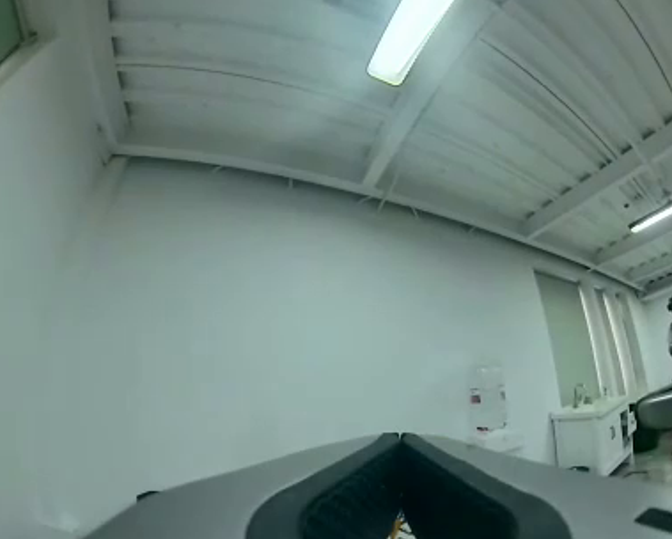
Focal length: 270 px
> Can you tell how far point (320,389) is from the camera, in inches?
approx. 60.0 in
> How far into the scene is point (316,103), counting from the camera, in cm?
approx. 169.2 cm
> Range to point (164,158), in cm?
approx. 196.0 cm
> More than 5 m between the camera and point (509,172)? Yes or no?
no
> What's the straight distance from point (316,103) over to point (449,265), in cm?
approx. 164.1 cm
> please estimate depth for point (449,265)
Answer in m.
approx. 2.209 m
